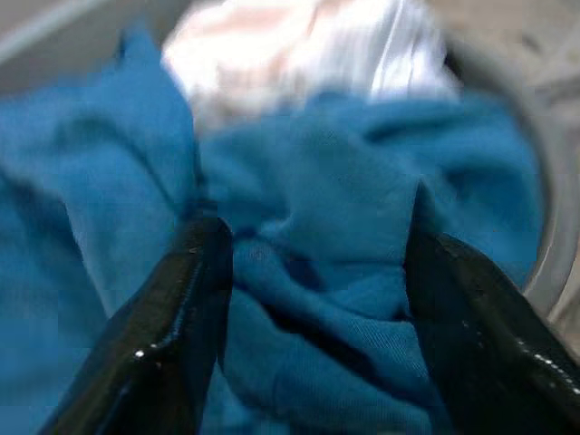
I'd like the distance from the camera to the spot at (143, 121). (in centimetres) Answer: Somewhere near 11.5cm.
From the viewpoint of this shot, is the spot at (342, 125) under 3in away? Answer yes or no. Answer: No
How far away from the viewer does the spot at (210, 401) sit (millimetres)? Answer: 78mm or so.
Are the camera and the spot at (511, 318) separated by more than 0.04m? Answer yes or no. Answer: Yes
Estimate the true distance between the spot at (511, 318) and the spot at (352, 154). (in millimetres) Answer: Around 51mm, point to point.
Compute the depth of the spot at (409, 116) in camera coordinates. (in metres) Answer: Roughly 0.114m from the viewpoint.
